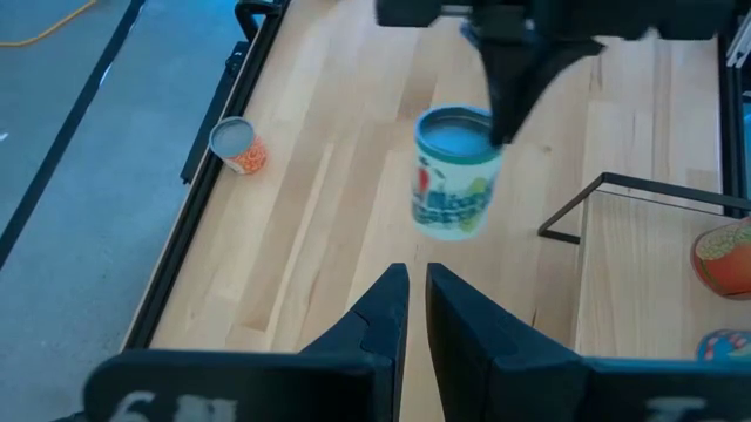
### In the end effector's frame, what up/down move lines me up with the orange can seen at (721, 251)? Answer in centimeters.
The gripper's vertical error to the orange can seen at (721, 251), expressed in its own frame, is 8.4 centimeters down.

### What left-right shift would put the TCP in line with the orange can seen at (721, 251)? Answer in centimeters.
In the left-right direction, the orange can seen at (721, 251) is displaced from the claw by 28.2 centimeters right.

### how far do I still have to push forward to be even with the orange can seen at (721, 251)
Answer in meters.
The approach depth from the fingertips to the orange can seen at (721, 251) is about 0.196 meters.

